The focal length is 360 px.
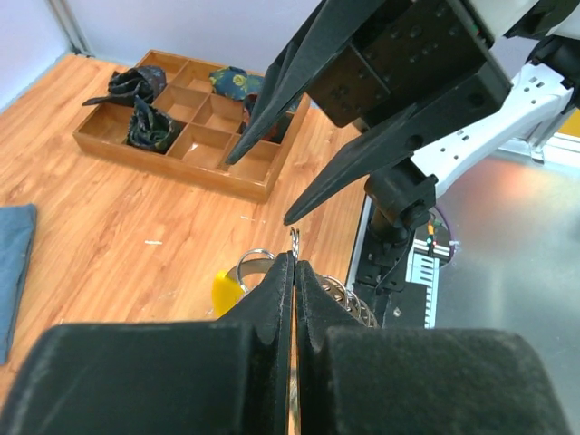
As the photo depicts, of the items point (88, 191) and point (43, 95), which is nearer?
point (88, 191)

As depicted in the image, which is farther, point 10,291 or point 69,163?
point 69,163

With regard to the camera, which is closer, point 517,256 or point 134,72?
point 517,256

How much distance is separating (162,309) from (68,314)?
4.93 inches

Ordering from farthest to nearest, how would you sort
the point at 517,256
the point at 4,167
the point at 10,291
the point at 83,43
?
the point at 83,43, the point at 4,167, the point at 517,256, the point at 10,291

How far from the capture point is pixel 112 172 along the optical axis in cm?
60.8

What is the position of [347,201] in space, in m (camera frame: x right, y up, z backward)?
(0.087, 0.032, -0.598)

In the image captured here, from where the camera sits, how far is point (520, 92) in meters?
0.418

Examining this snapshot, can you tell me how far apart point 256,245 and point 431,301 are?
27.1cm

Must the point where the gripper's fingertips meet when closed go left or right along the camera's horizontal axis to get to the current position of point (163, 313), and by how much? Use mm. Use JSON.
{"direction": "left", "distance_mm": 179}

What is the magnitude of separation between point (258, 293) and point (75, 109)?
2.501ft

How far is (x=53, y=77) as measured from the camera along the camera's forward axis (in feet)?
2.420

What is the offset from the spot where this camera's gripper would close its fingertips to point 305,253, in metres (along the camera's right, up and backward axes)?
(0.016, -0.031, -0.392)

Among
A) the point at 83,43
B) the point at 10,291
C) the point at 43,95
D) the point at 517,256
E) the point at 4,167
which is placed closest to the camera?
the point at 10,291

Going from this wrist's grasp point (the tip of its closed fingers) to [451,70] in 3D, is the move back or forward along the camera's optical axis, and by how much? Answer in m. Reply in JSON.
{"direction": "forward", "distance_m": 0.020}

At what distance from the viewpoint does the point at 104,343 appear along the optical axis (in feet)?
0.109

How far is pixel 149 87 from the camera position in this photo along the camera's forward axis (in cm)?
63.4

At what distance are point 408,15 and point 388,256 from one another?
406mm

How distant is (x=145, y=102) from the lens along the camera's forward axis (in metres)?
0.640

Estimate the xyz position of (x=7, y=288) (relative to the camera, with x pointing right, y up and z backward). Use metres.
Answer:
(-0.383, -0.090, -0.466)

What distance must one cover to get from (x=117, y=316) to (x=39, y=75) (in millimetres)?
595

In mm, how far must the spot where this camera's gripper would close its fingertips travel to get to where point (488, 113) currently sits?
114

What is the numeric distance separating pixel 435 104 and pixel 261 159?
481 mm

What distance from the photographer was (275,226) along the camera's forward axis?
22.23 inches

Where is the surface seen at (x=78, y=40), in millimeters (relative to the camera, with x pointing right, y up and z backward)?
(-501, 416, -806)

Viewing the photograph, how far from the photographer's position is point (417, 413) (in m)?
0.030

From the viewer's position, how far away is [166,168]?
0.586 m
